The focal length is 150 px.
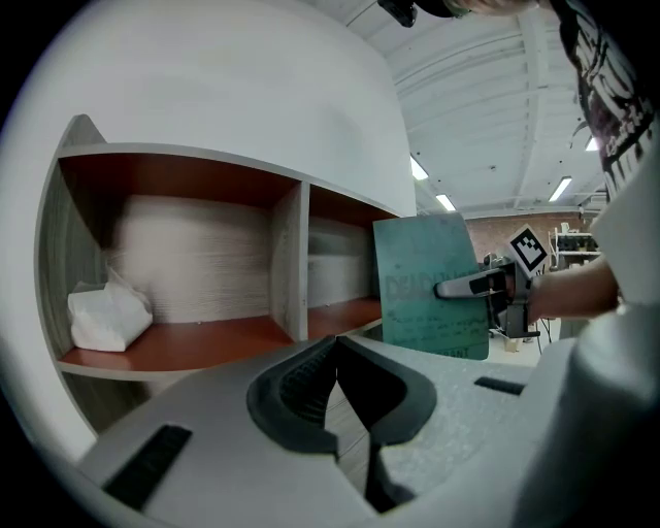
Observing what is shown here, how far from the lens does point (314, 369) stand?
0.246 feet

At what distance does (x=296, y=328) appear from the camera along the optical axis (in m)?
0.183

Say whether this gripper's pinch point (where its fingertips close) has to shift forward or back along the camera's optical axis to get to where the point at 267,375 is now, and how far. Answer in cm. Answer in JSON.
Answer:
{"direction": "back", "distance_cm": 5.6}

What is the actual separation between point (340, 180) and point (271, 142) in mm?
189

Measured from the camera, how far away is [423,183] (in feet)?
9.342

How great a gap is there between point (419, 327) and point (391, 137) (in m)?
0.750

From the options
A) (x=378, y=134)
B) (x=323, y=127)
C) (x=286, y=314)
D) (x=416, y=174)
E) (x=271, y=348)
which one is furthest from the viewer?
(x=416, y=174)

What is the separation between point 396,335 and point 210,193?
344 millimetres

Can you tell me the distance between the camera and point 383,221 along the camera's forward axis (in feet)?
0.887

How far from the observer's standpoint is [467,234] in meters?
0.215

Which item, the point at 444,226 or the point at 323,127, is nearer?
the point at 444,226

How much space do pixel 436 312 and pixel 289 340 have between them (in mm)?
213

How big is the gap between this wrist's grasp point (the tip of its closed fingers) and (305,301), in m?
0.080

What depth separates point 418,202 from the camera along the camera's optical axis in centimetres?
386.3

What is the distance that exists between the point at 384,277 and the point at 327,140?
1.218ft

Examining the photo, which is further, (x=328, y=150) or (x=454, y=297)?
(x=328, y=150)

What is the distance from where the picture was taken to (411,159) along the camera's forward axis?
1.637m

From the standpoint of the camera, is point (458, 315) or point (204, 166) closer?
point (204, 166)

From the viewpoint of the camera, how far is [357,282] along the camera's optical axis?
0.421 metres

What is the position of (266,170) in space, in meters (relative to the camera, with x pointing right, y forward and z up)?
(-0.071, 0.145, 0.098)

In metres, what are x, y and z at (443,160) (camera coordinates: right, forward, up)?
(1.907, 2.044, 1.751)

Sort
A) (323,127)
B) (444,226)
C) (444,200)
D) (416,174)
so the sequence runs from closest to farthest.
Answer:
(444,226), (323,127), (416,174), (444,200)

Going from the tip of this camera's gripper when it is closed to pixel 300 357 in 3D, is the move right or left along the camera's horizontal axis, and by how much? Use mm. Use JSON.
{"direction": "left", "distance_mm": 25}

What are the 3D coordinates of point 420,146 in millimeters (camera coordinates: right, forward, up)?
(1327, 1854, 1752)

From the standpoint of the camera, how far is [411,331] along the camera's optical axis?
20.3cm

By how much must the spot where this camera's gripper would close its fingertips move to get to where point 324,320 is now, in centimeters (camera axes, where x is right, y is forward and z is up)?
(-2.3, 15.7, -5.0)
